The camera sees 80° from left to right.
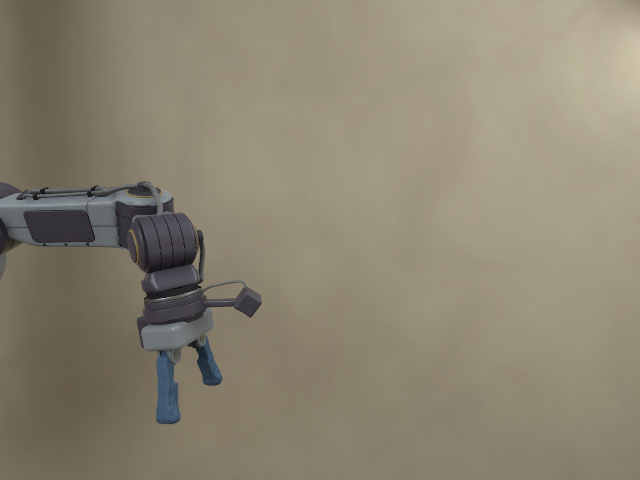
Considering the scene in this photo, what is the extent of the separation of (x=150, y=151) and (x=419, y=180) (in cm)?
72.2

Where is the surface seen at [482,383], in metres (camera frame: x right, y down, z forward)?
(0.430, 0.380, 1.013)

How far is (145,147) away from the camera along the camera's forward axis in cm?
102.8

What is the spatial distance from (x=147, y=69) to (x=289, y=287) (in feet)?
2.281

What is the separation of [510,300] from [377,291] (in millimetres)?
349

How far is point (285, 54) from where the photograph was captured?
1.010m

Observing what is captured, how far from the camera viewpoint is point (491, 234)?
1.004 meters

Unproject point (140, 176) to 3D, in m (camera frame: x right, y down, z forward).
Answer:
(-0.483, -0.171, 1.030)

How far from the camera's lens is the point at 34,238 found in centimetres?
47.0

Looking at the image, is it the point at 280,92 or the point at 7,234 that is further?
the point at 280,92

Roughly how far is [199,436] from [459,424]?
2.299 ft

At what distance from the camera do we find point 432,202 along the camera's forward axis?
1007 millimetres

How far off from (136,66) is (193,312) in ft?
2.909

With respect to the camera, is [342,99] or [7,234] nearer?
[7,234]

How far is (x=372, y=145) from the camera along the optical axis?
3.308 feet

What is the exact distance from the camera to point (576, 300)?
1.000 m

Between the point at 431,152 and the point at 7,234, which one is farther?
the point at 431,152

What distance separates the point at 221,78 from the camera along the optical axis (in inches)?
40.03

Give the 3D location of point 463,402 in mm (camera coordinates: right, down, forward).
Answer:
(381, 431, 1016)

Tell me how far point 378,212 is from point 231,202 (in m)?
0.392

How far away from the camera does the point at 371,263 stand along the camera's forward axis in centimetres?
101.5
